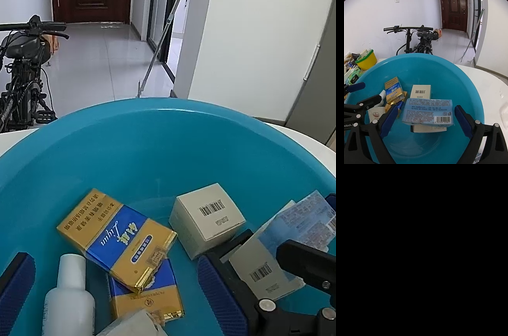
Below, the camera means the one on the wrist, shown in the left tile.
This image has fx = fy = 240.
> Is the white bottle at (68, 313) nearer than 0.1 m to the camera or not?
No.
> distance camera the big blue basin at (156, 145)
About 0.236 m from the camera.
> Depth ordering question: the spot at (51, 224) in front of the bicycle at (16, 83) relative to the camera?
Yes.
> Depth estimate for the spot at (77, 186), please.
0.196 m, roughly.
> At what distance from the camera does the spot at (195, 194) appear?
I'd say 0.225 m.
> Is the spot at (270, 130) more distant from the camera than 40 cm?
No.
